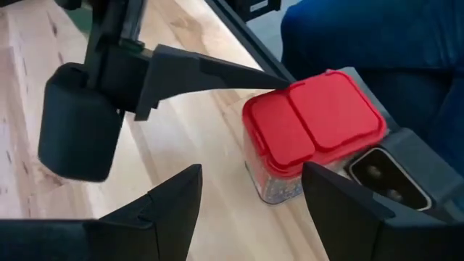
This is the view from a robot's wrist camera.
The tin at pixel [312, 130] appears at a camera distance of 114 mm.
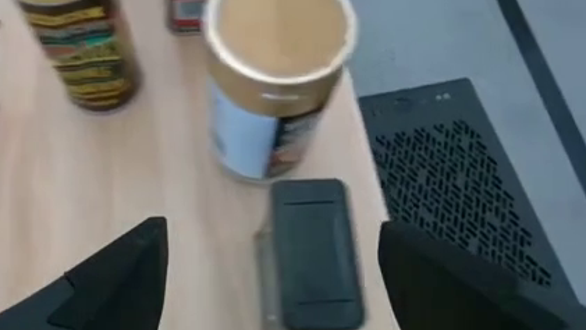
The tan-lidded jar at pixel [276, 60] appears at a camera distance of 166 mm.
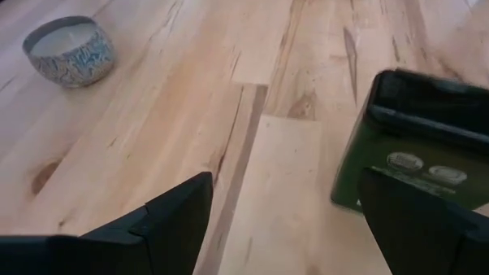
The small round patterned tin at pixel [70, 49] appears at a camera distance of 203 mm.
